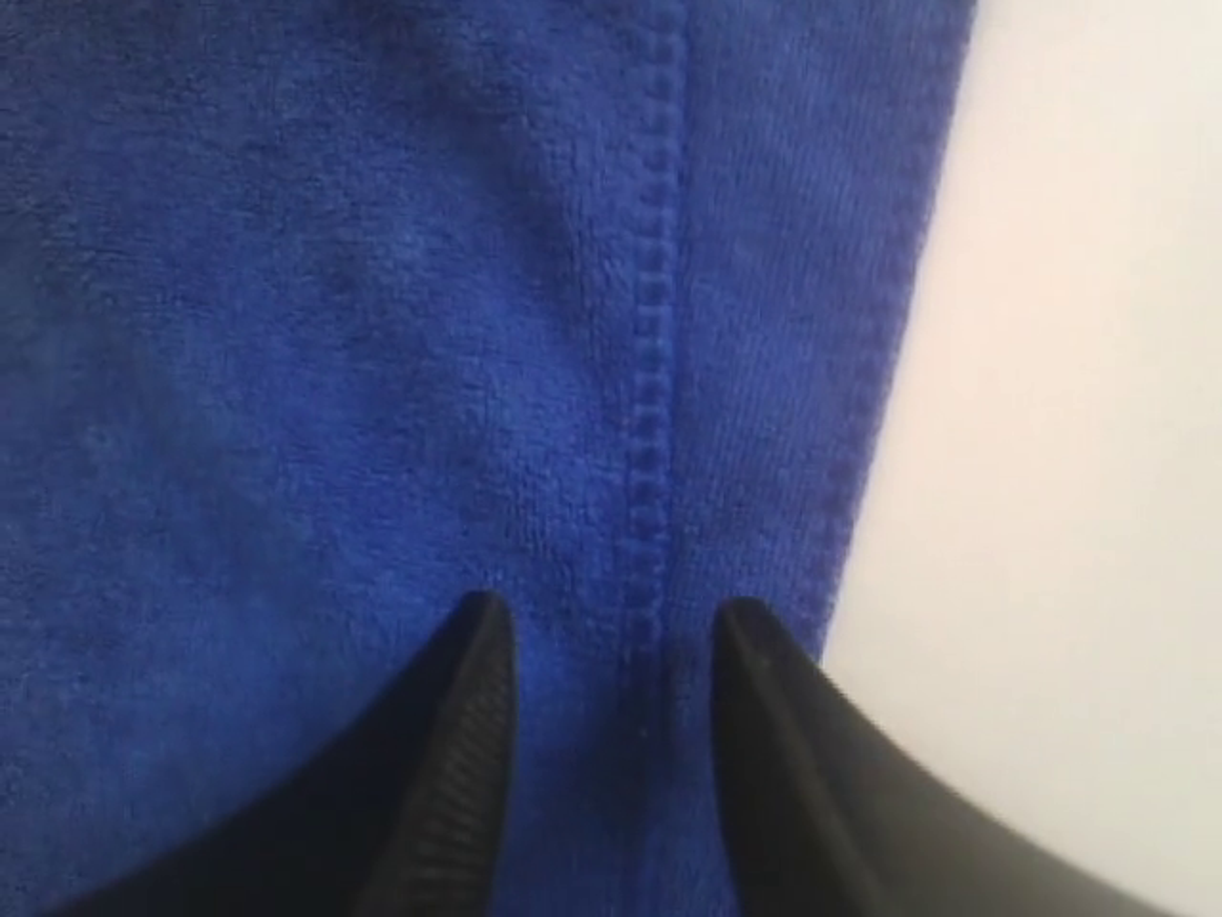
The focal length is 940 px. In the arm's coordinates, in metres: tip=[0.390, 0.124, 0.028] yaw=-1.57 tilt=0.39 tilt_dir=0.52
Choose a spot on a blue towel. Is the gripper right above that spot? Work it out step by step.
Blue towel: pixel (405, 304)
Spot straight below the gripper: (613, 654)
Offset right in the image ≈ -0.030 m
Offset up in the image ≈ 0.047 m
Image right, in the arm's axes = (cos(yaw), sin(yaw)) = (cos(-1.57), sin(-1.57)) = (0.001, -1.000)
Image up, in the arm's axes = (-sin(yaw), cos(yaw)) = (1.000, 0.001)
Move = offset right × image right + offset up × image up = -0.030 × (0.001, -1.000) + 0.047 × (1.000, 0.001) = (0.047, 0.030) m
Target = tip + move = (0.390, 0.124) + (0.047, 0.030) = (0.437, 0.154) m
Distance to move = √(0.047² + 0.030²) = 0.056 m
Lined up (within 0.02 m)? 0.056 ≥ 0.02, so no
